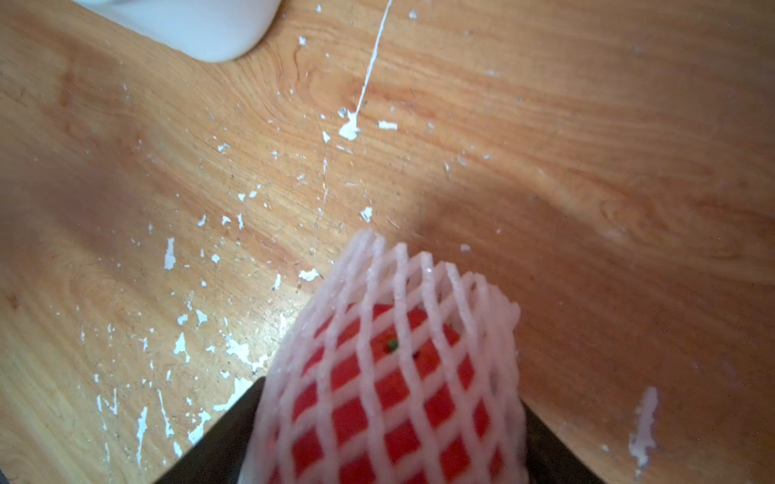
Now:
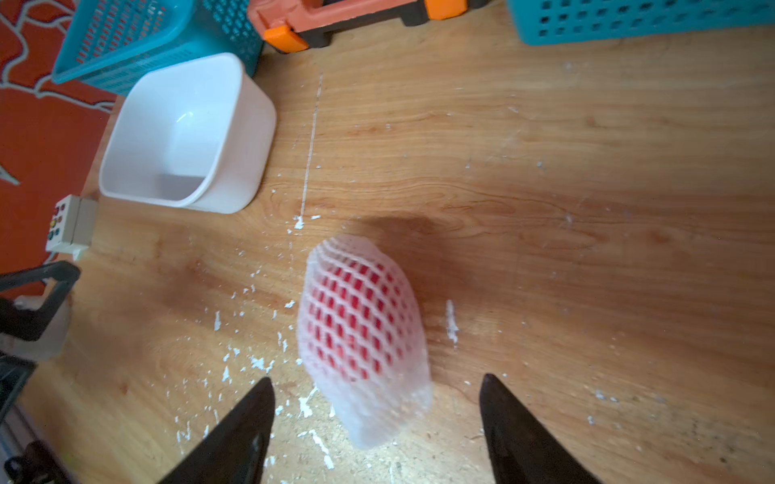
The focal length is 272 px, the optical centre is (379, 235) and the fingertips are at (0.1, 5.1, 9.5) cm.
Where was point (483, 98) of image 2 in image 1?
out of view
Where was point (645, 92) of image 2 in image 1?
out of view
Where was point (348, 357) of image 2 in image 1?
out of view
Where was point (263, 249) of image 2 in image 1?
[268, 154]
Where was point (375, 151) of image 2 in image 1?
[563, 16]
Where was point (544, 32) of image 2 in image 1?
out of view
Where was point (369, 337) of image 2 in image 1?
out of view
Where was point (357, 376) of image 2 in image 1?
out of view
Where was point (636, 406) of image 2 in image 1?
out of view
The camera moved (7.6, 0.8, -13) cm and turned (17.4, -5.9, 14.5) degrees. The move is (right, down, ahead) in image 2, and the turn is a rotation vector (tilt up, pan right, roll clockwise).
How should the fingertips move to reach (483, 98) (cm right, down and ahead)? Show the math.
Match in image 1: out of view, so can't triangulate
Depth by eye ≈ 23.1 cm
Right of the camera ≈ 8.9 cm
Down from the camera ≈ -10.9 cm
From the fingertips = (right, down, depth) - fingertips = (8.9, -10.9, 23.1) - (0.1, 5.1, 9.5) = (8.8, -16.0, 13.6) cm
Would the fingertips close on that exact spot? no
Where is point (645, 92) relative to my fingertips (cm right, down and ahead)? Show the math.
Match in image 1: out of view, so can't triangulate
Depth by eye ≈ 18.3 cm
Right of the camera ≈ 18.0 cm
Down from the camera ≈ -9.0 cm
From the fingertips = (right, down, depth) - fingertips = (18.0, -9.0, 18.3) - (0.1, 5.1, 9.5) = (17.9, -14.1, 8.8) cm
Would the fingertips close on that exact spot? no
